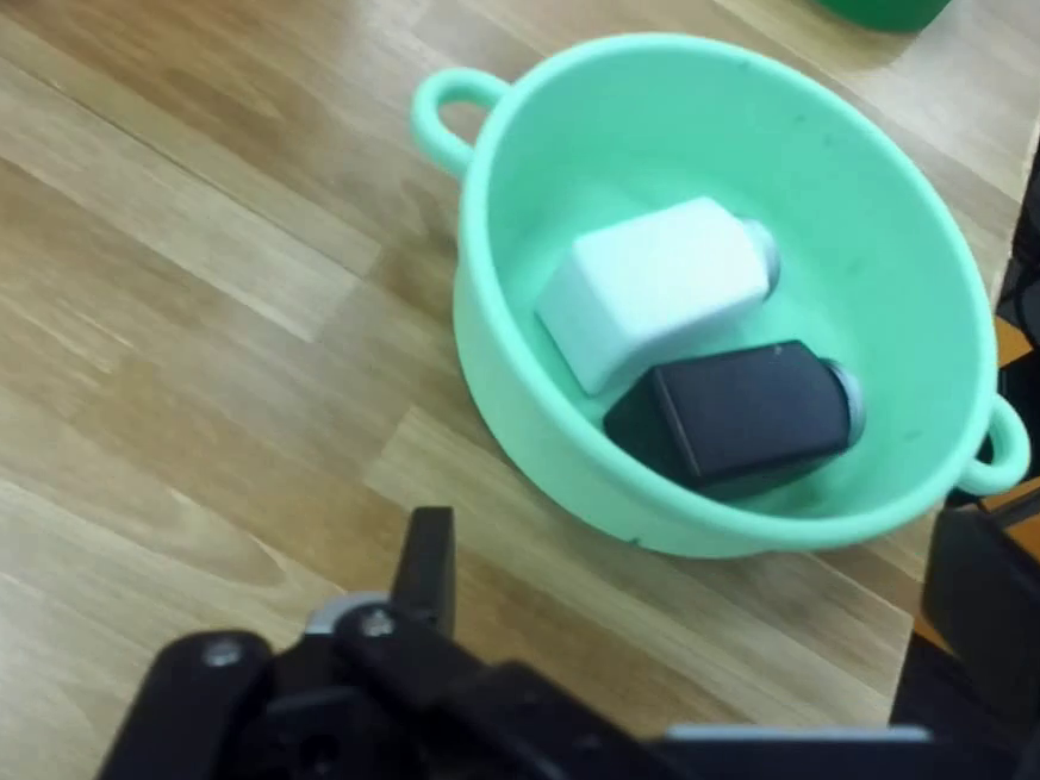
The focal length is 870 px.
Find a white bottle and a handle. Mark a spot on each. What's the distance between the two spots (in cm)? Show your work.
White bottle: at (662, 275), depth ≈ 24.1 cm
Handle: at (991, 478), depth ≈ 24.1 cm
Difference across the image ≈ 10.7 cm
Depth difference = 24.1 - 24.1 = 0.0 cm
Total distance = √(difference across the image² + depth difference²) = √(10.7² + 0.0²) = 10.7 cm
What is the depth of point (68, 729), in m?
0.193
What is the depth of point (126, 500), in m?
0.215
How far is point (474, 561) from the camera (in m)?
0.236
